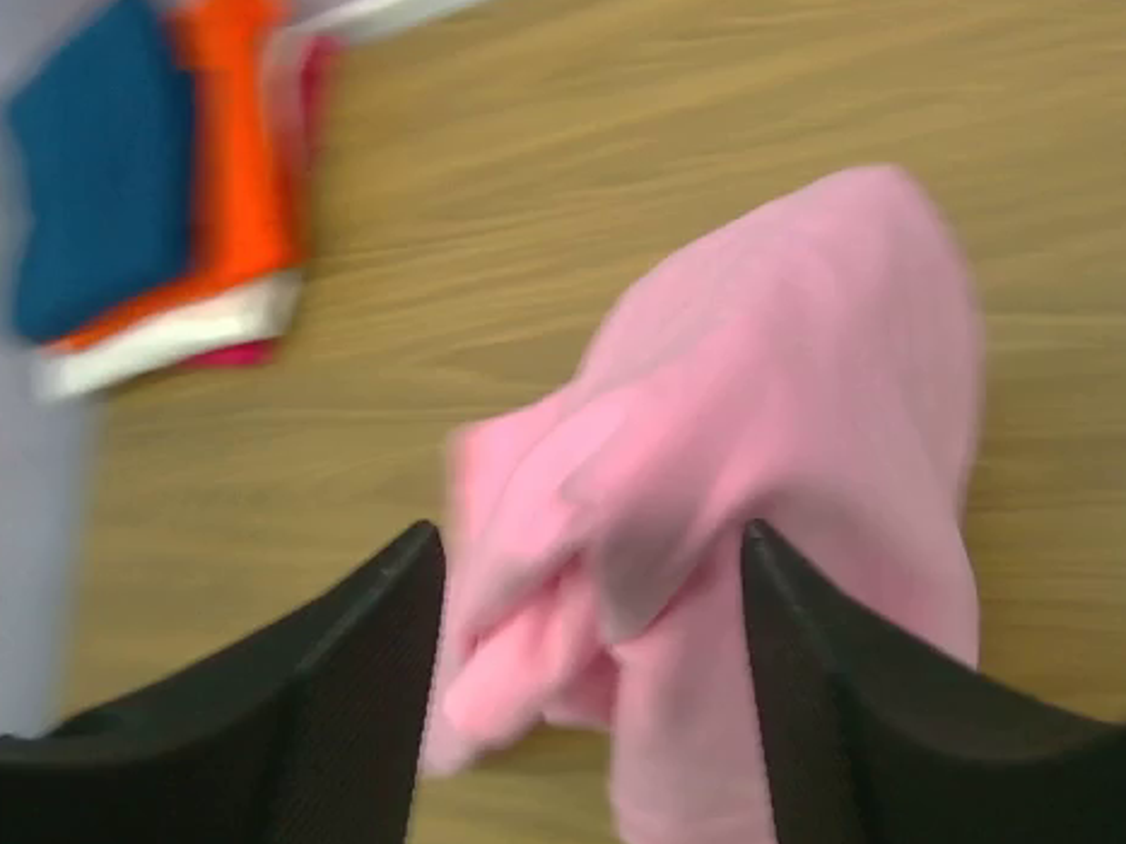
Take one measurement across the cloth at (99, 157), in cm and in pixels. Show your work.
Physical size ≈ 19.9 cm
Edge pixels: (96, 14), (103, 312)
Size in the image = √((103 - 96)² + (312 - 14)²) = 298 px
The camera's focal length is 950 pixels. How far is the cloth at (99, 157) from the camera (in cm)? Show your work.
Depth = focal length × physical size / size in the image = 950 × 19.9 / 298 = 63.4 cm
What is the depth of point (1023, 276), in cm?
39.1
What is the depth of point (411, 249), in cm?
58.1
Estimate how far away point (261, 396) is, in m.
0.632
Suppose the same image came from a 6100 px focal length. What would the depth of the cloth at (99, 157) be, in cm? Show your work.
Depth = focal length × physical size / size in the image = 6100 × 19.9 / 298 = 407.3 cm
